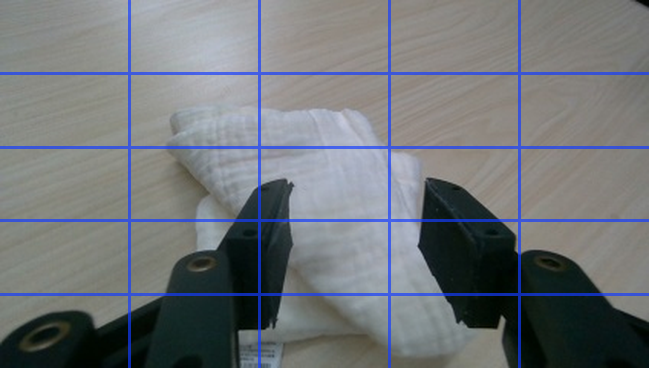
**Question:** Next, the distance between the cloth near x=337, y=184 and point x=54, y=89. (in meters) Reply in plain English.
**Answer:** I get 0.202 meters.

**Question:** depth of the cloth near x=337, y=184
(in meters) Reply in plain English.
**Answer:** 0.163 meters.

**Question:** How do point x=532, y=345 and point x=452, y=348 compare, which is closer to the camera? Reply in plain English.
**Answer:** point x=532, y=345

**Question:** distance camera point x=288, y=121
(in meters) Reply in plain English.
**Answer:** 0.177 meters from the camera.

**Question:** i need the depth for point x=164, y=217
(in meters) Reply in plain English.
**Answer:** I'd estimate 0.180 meters.

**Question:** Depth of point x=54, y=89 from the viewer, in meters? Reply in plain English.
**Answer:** The depth is 0.217 meters.

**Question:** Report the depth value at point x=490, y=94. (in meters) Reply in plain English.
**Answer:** Roughly 0.286 meters.

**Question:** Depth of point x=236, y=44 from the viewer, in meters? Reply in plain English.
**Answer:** 0.270 meters.

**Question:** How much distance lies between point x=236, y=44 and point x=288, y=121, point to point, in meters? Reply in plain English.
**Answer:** The distance is about 0.134 meters.

